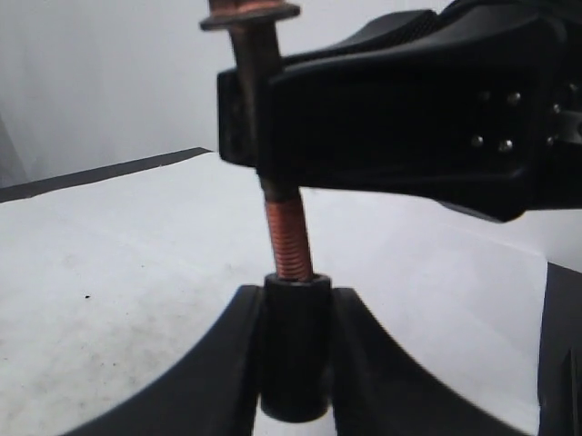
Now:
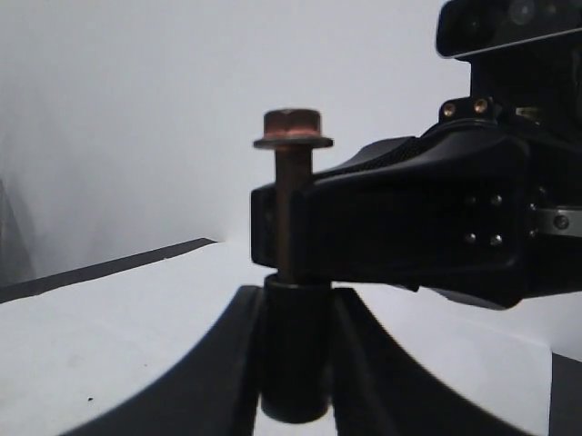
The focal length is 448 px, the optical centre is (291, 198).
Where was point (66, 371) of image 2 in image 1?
[63, 271]
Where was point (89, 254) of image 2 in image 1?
[85, 161]
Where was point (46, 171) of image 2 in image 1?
[34, 73]
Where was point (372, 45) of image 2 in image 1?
out of view
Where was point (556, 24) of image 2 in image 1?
moved
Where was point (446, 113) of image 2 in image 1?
moved
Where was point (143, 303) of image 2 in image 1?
[139, 208]
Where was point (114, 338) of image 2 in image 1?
[110, 240]
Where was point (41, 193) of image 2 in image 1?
[30, 96]
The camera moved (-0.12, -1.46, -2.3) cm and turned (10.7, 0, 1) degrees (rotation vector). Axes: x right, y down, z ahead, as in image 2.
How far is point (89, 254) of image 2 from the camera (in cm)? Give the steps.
In image 1: (85, 161)
Lens distortion: small
Without the rotation = (85, 161) rotated by (-10.7, 0, -1) degrees = (85, 249)
Disparity in y = 249 − 254 = -5 px, too small to triangulate
Depth by eye ≈ 108.7 cm
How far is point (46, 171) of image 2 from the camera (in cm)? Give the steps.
In image 1: (34, 73)
Lens distortion: small
Without the rotation = (34, 73) rotated by (-10.7, 0, -1) degrees = (41, 164)
Disparity in y = 164 − 171 = -7 px, too small to triangulate
Depth by eye ≈ 111.4 cm
